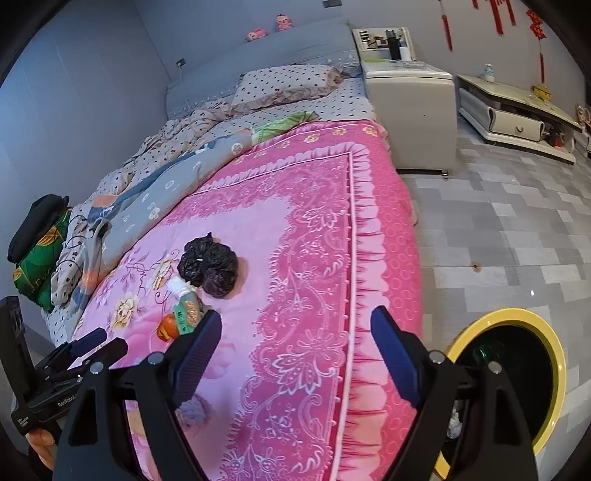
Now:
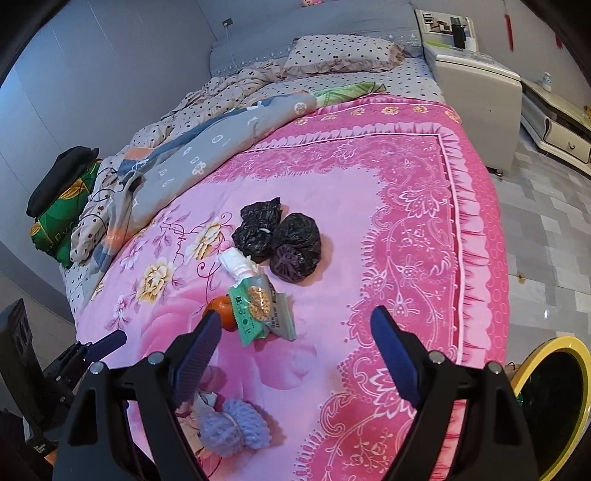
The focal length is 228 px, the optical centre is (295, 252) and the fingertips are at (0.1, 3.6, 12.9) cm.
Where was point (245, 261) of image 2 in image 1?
[185, 285]
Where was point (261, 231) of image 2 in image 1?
[196, 261]
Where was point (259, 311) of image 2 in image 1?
[192, 319]
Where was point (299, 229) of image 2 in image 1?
[217, 255]
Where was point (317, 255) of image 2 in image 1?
[233, 273]
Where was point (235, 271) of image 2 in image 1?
[178, 294]
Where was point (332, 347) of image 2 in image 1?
[245, 342]
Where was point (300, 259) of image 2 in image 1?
[219, 277]
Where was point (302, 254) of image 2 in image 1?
[221, 274]
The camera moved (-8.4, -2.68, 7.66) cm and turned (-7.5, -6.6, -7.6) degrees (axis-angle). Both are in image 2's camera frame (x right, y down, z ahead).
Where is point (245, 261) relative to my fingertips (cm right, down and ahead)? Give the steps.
Match in image 1: (185, 285)
Lens distortion: too large to triangulate
Depth ≈ 31.3 cm
Right of the camera ≈ -7.0 cm
Down from the camera ≈ 1.3 cm
Offset = (right, down, depth) - fingertips = (-7.0, 1.3, 31.3) - (0.1, 3.6, 12.9) = (-7.1, -2.3, 18.4) cm
Would the fingertips close on that exact spot? no
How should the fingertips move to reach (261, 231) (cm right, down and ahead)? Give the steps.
Match in image 1: (196, 261)
Lens distortion: too large to triangulate
Depth ≈ 33.9 cm
Right of the camera = (x - centre x) · depth / focal length = (261 - 295) · 33.9 / 228 = -5.1 cm
Down from the camera = (y - centre y) · depth / focal length = (231 - 252) · 33.9 / 228 = -3.1 cm
Offset = (right, down, depth) - fingertips = (-5.1, -3.1, 33.9) - (0.1, 3.6, 12.9) = (-5.2, -6.7, 21.0) cm
Would the fingertips close on that exact spot? no
